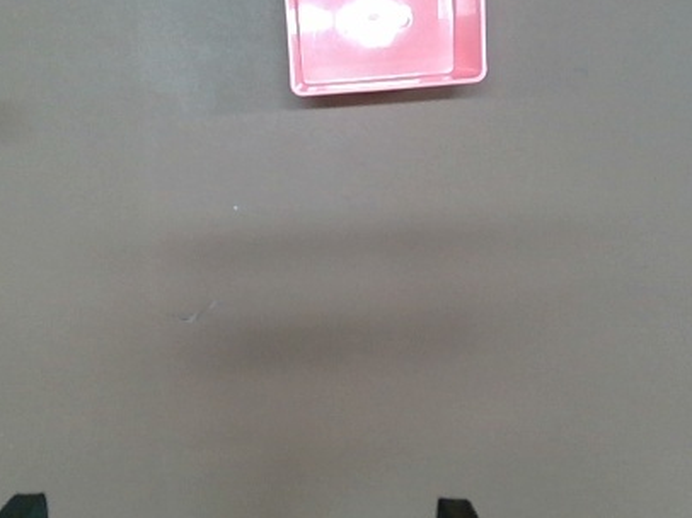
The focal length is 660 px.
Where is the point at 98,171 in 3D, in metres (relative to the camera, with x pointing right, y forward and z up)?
(-0.216, 0.560, 0.076)

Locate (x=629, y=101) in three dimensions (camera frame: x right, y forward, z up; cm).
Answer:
(23.8, 57.9, 13.3)

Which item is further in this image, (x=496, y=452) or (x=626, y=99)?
(x=496, y=452)

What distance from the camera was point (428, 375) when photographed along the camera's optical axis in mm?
621

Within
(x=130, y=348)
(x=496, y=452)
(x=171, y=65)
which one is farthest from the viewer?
(x=496, y=452)

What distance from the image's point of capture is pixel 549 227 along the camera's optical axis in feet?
1.962

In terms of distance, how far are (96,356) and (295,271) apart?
20.3 cm

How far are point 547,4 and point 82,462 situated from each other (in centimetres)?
58.9

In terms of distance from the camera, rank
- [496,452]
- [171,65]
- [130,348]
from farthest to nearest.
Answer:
1. [496,452]
2. [130,348]
3. [171,65]

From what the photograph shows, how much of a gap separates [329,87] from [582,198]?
24.4 cm

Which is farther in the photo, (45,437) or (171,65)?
(45,437)

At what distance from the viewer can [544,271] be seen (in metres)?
0.607

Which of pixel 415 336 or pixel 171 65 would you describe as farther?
pixel 415 336

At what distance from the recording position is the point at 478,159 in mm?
581

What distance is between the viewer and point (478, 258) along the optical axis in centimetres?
60.0

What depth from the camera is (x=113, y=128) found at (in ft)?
1.814

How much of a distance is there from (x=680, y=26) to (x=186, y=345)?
0.503 meters

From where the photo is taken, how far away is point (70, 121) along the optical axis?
21.62 inches

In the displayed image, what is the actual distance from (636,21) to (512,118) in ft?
0.409

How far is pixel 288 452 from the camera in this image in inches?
24.77

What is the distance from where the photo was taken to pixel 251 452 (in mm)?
627

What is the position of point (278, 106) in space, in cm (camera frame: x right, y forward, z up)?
(-5.8, 55.9, 12.9)

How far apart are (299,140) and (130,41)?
0.162 m
